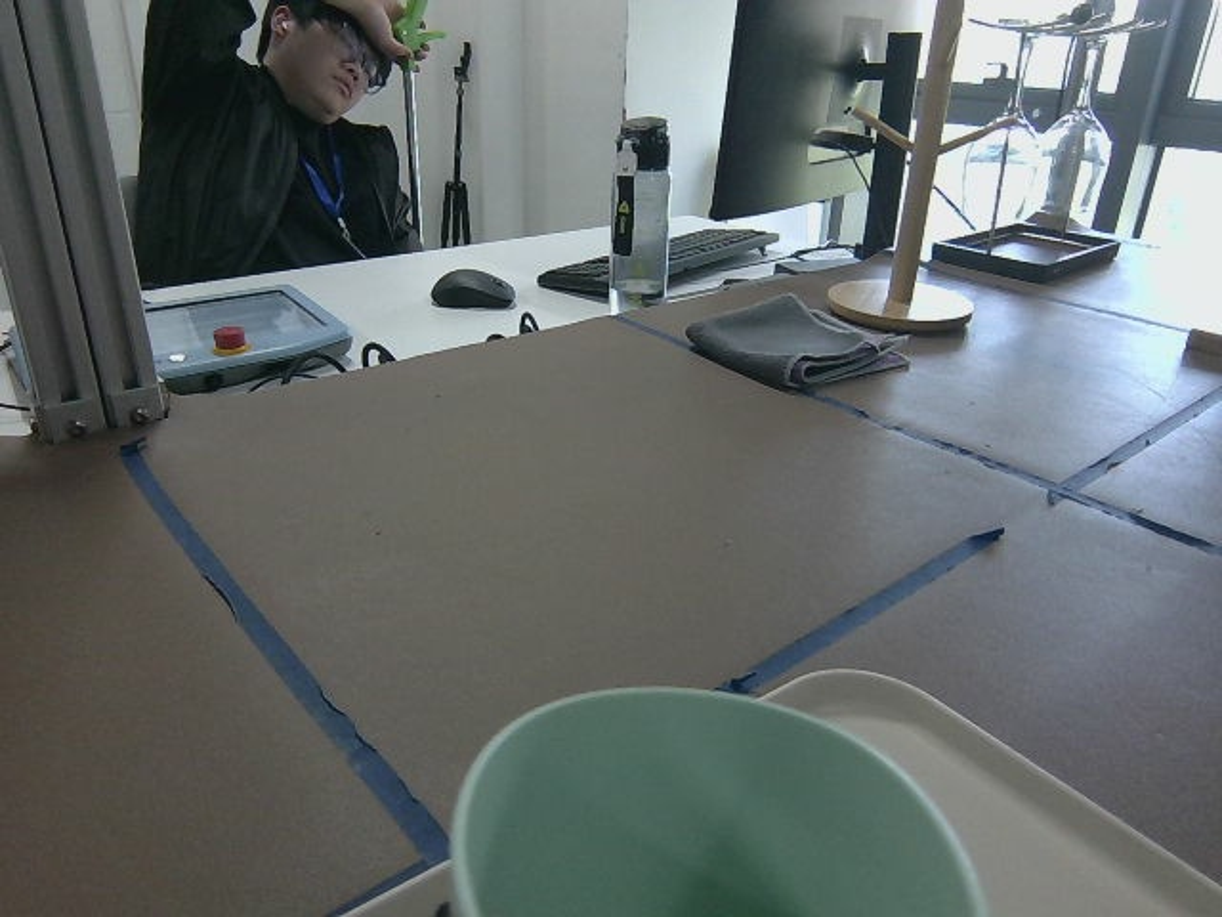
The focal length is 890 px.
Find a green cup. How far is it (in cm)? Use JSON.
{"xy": [634, 801], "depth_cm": 18.2}
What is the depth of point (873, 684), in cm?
32.6
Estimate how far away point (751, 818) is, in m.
0.182
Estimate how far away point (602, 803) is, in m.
0.179
